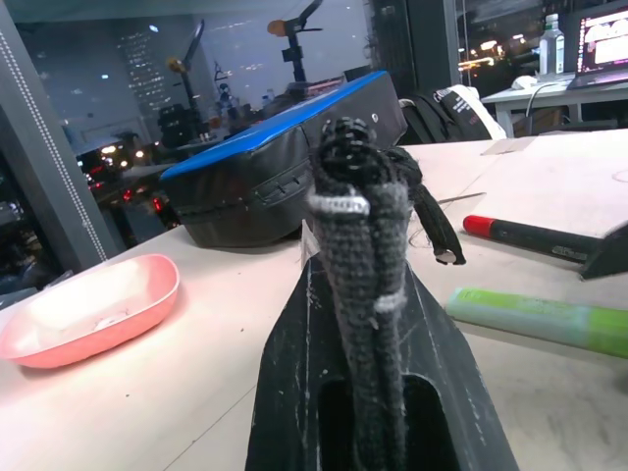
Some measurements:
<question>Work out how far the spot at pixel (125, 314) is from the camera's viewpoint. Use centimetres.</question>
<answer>38.3 centimetres</answer>
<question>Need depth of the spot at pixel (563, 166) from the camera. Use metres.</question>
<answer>0.473 metres</answer>
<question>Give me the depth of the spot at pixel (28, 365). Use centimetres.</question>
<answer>31.8 centimetres</answer>
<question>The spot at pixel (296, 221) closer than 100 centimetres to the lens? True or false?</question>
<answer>True</answer>
